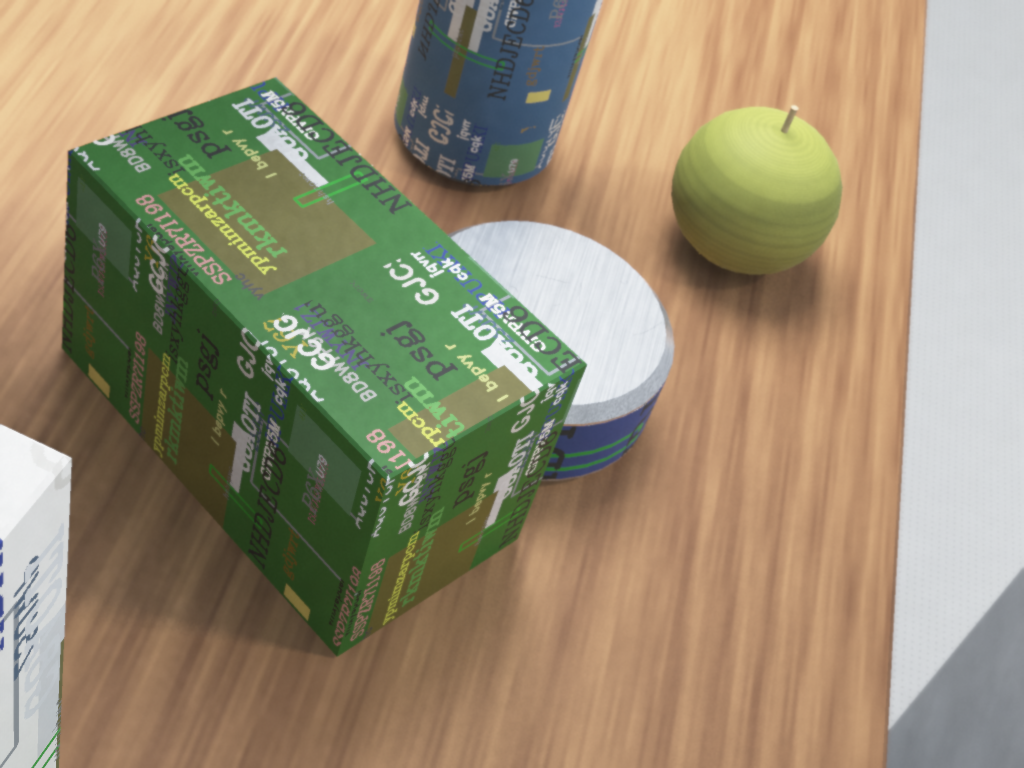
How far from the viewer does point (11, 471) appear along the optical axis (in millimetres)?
202

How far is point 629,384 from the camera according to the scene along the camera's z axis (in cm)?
45.6

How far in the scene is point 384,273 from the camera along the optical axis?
0.399 metres

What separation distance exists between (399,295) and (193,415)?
6.7 centimetres

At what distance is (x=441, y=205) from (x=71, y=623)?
210mm

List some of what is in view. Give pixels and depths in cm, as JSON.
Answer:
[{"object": "box", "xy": [308, 354], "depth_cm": 37.5}]

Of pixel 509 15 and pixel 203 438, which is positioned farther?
pixel 509 15

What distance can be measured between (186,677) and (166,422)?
0.238ft

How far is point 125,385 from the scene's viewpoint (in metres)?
0.437

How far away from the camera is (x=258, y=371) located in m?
0.378

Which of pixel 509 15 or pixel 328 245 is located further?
pixel 509 15

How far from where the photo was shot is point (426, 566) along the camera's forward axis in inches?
16.23

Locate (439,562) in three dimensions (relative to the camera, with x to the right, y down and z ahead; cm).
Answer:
(-2.0, 4.8, 41.7)

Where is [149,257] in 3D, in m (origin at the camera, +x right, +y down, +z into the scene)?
(-0.093, -0.032, 0.395)

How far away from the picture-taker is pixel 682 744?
419 mm

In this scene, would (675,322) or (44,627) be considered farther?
(675,322)

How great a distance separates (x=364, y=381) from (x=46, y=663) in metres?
0.148

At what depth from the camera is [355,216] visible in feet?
1.349
